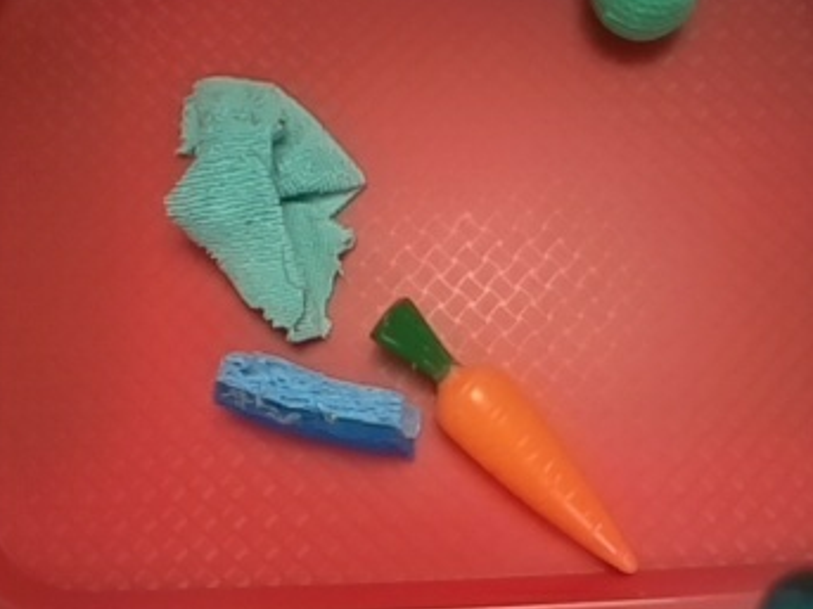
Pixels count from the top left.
Query: I need the width of the sponge at column 314, row 406. I need it in mm. Roughly is fine.
Result: Approximately 23 mm.
Query: What's the grasp width for the cloth at column 261, row 197? I need it in mm. Roughly is fine.
Result: Approximately 62 mm.
Query: What's the end-to-end length of the sponge at column 314, row 406? I need it in mm. Roughly is fine.
Result: Approximately 73 mm.
Query: I'd like to know the distance between the sponge at column 314, row 406 and the tray at column 771, row 304. I need it in mm. Roughly is fine.
Result: Approximately 173 mm.
